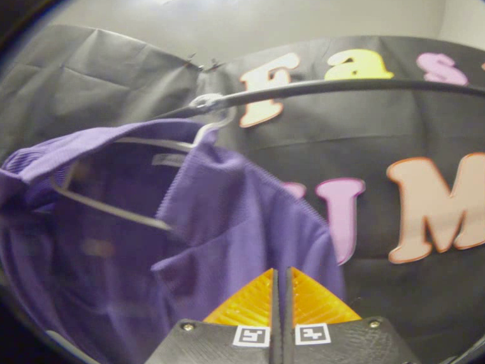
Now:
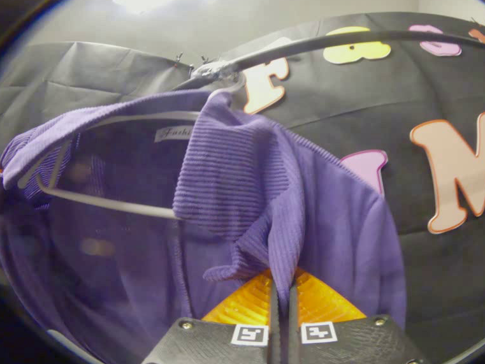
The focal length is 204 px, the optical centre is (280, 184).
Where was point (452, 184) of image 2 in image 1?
[420, 220]
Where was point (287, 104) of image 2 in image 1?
[281, 122]
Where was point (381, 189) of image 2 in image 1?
[353, 216]
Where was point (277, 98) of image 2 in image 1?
[273, 115]
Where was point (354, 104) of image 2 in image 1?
[342, 132]
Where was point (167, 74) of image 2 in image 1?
[177, 73]
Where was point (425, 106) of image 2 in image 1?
[411, 142]
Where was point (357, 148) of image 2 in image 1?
[337, 175]
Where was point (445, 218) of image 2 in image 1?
[408, 251]
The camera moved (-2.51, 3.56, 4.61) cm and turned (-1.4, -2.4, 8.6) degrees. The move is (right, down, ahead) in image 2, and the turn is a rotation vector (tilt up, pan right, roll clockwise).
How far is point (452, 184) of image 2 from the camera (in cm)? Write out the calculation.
In image 1: (420, 220)
Lens distortion: too large to triangulate
Depth by eye: about 35.6 cm
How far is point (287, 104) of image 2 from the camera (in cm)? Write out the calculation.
In image 1: (281, 122)
Lens distortion: too large to triangulate
Depth by eye: about 57.5 cm
